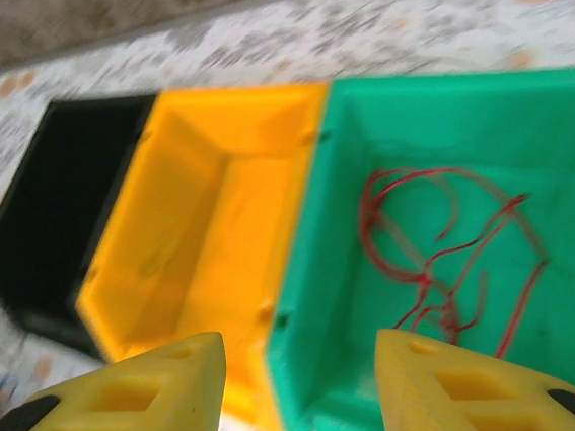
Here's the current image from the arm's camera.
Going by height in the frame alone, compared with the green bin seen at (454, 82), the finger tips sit lower.
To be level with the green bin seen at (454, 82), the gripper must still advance 11.3 centimetres.
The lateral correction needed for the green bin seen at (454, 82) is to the right.
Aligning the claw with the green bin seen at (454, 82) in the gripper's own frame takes 7.2 centimetres right and 4.4 centimetres up.
